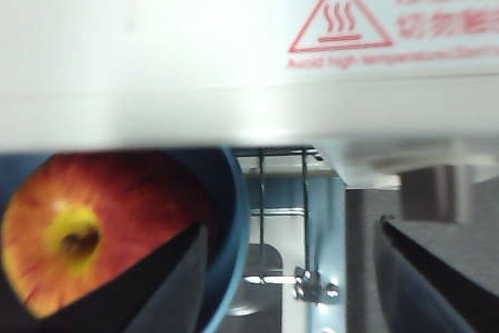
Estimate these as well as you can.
Left or right: where is the apple at <87, 235> relative to the jaws? Answer in JSON.
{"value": "left"}

For the gripper to line up with the apple at <87, 235>, what vertical move in the gripper frame is needed in centimetres? Answer in JSON. Count up as positive.
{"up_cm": -1.8}

With depth held fixed, what translation aligns the gripper with the bowl at <222, 250> in centimetres? Answer in JSON. Use signs: + is right and up.
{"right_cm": -2.6, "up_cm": -3.4}

How far ahead along the tool axis is the bowl at <222, 250> from the TCP in centimetres? Answer in JSON.
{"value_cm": 4.3}

